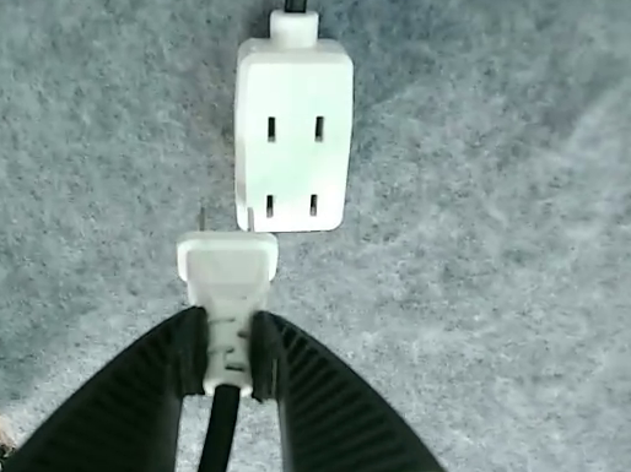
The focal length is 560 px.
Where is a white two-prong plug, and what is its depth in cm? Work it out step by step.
Pixel: (226, 267)
Edges: (227, 232), (227, 384)
Size in pixels = 384 - 232 = 152 px
True size ≈ 3.6 cm
Distance from the camera = focal length × true size / size in pixels = 560 × 3.6 / 152 = 13.3 cm
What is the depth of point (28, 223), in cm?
19.6
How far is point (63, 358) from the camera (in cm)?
22.8
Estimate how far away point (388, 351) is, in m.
0.218
